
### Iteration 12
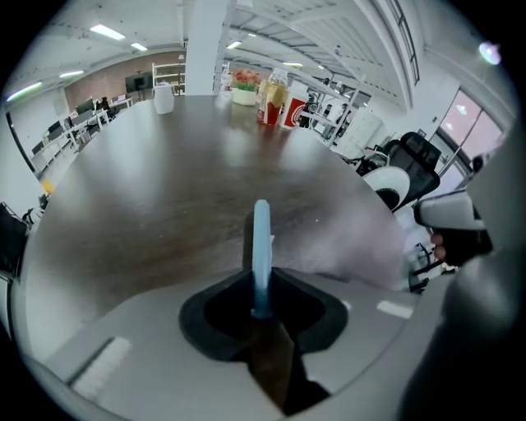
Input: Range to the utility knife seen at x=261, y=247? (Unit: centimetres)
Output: Around 10.5 centimeters
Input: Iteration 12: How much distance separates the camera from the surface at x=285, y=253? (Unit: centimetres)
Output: Around 12.7 centimeters

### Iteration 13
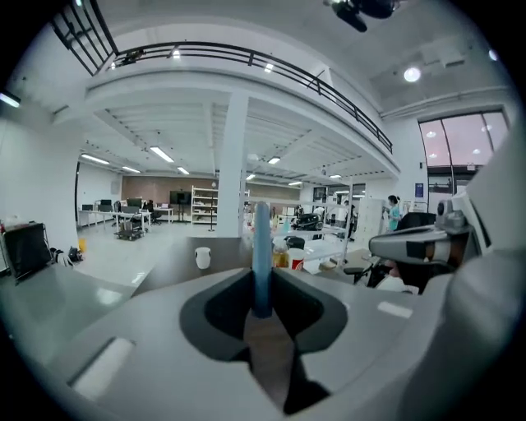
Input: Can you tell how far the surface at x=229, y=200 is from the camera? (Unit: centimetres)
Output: Around 118.1 centimeters
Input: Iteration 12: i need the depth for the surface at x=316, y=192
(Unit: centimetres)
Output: Around 20.3 centimeters
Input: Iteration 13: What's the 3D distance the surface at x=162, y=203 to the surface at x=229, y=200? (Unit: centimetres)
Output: Around 539.5 centimeters
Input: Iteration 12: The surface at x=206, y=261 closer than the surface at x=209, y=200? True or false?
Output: True
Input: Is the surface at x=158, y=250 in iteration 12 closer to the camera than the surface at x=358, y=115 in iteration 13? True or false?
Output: True
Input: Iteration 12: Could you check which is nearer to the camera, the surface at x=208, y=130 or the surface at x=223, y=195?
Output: The surface at x=223, y=195
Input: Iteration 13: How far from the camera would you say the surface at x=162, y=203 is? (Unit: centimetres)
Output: Around 469.5 centimeters
